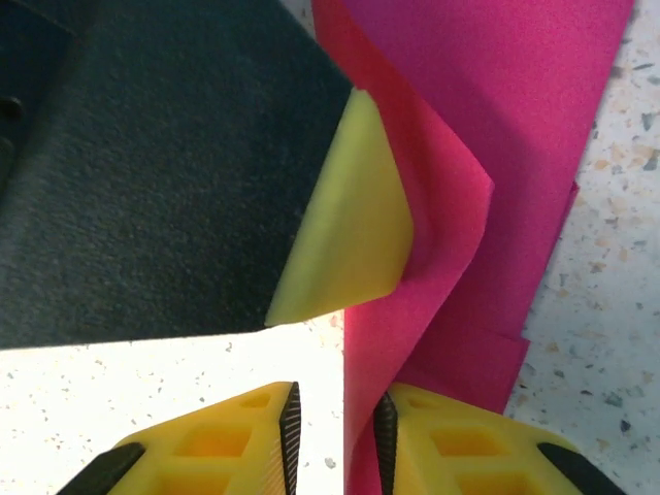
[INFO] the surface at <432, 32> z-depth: 0.103 m
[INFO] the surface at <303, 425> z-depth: 0.118 m
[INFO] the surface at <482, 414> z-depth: 0.073 m
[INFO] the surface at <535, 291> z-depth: 0.093 m
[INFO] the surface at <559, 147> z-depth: 0.091 m
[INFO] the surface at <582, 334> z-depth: 0.090 m
